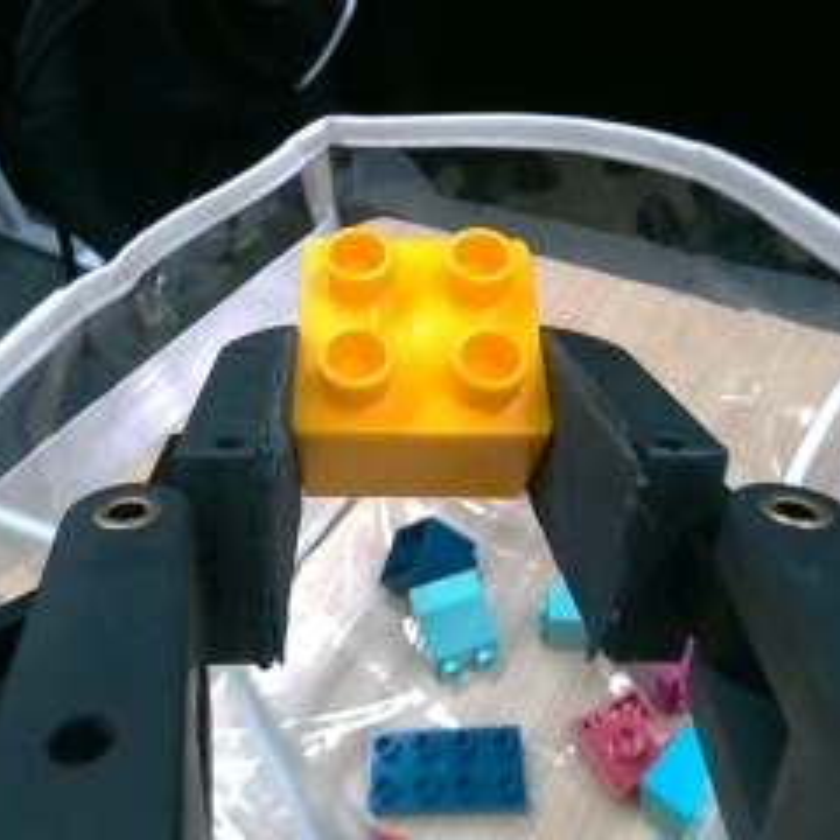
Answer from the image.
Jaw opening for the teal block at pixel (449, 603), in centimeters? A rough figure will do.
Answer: about 3 cm
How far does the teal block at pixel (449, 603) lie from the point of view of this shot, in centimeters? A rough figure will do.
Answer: about 33 cm
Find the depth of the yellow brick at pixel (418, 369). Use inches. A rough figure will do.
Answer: about 4 in
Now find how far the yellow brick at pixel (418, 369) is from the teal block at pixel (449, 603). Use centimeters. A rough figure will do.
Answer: about 25 cm
